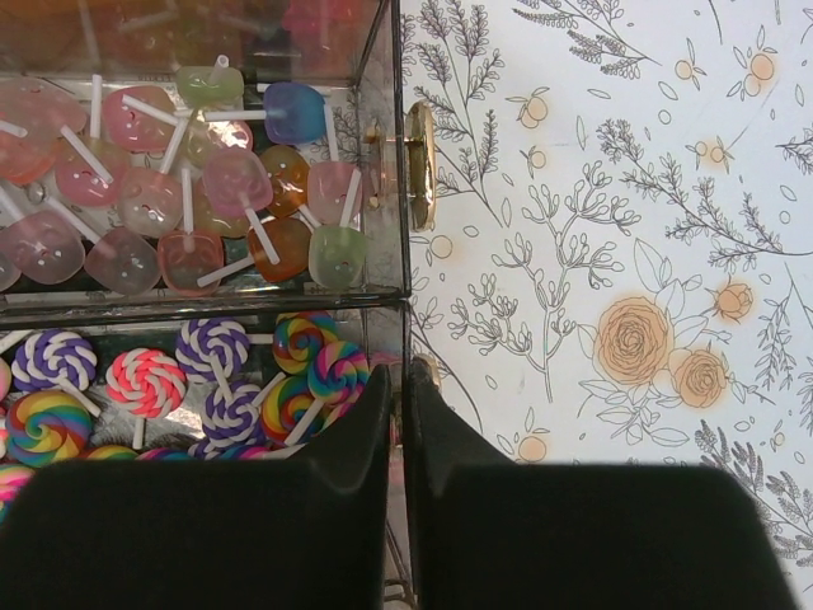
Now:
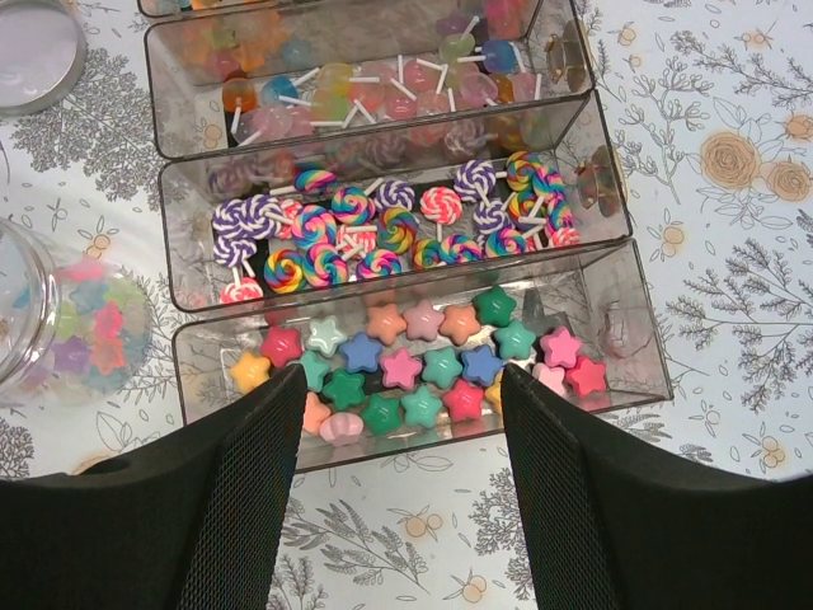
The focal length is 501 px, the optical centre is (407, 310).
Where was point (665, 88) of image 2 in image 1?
[564, 213]
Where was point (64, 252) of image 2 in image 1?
out of view
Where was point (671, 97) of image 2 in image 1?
[569, 229]
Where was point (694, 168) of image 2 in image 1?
[575, 349]
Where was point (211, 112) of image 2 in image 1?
out of view
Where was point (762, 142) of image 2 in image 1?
[674, 320]
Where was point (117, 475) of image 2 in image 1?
on the gripper
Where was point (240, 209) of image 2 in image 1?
out of view
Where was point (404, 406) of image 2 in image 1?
out of view
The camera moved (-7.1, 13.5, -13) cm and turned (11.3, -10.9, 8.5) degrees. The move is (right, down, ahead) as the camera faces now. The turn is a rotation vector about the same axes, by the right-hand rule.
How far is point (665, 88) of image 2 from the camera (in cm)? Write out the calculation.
Match in image 1: (564, 213)
Lens distortion: small
Without the rotation = (564, 213) rotated by (-11.3, 10.9, -8.5) degrees = (661, 279)
Parallax in y = 279 - 88 = 191 px
Pixels from centre = 279 - 310 = -31 px
Depth = (focal length * move down - pixels from centre * move ahead) / parallax = (501 * 13.5 - (-31) * (-13)) / 191 = (6763.5 - 403) / 191 = 6360.5 / 191 = 33.3 cm
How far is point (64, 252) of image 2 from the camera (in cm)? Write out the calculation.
Match in image 1: out of view, so can't triangulate
Depth ~ 29.9 cm
